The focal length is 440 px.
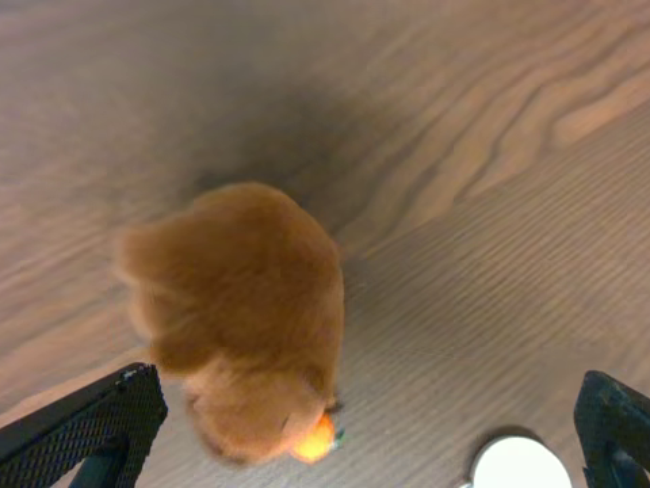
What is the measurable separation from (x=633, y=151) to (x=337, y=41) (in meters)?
0.207

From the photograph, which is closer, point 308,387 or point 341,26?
point 308,387

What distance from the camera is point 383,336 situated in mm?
241

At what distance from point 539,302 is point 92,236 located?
0.256 metres

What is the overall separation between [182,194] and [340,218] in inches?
3.63

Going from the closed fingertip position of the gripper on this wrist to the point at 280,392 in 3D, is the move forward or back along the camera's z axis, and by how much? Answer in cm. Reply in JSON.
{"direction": "forward", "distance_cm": 8.0}

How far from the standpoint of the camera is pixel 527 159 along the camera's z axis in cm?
26.7

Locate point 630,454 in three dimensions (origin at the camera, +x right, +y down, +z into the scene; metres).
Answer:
(0.055, 0.038, 0.074)

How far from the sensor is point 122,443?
0.285 feet

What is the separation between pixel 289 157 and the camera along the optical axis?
26.6 centimetres

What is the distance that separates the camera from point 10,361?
0.238 metres

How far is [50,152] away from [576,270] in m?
0.316

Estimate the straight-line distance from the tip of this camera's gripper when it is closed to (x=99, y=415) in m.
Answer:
0.050

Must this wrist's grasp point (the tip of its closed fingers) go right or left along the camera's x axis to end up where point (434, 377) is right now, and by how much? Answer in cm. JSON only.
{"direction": "right", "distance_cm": 5.2}

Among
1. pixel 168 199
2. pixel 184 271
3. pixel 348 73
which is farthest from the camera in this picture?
pixel 348 73

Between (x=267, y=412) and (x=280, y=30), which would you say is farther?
(x=280, y=30)

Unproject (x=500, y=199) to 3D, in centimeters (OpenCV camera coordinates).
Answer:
(10.8, -2.7, 26.0)

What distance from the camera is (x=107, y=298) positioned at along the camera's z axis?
0.807ft

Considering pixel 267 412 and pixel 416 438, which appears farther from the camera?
pixel 416 438

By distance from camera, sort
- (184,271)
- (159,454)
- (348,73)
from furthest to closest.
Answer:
(348,73)
(159,454)
(184,271)

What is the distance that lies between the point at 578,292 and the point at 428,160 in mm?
119

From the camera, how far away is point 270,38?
286mm

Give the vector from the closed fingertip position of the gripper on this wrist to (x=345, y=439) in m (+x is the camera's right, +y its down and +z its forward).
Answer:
(0.003, 0.067, 0.134)

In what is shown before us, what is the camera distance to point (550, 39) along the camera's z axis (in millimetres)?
290

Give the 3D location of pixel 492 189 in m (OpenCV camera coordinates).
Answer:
(0.103, -0.034, 0.262)

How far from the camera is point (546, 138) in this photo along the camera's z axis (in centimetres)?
27.1

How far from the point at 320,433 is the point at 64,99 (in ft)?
0.792
